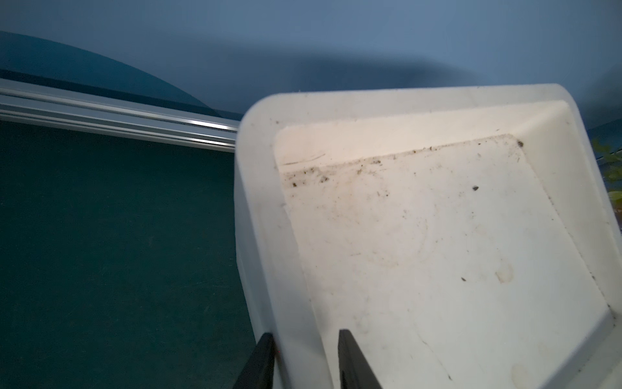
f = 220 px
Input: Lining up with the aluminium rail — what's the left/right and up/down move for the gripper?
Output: 22.8 cm left and 5.3 cm up
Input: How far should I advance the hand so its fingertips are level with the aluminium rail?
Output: about 21.1 cm
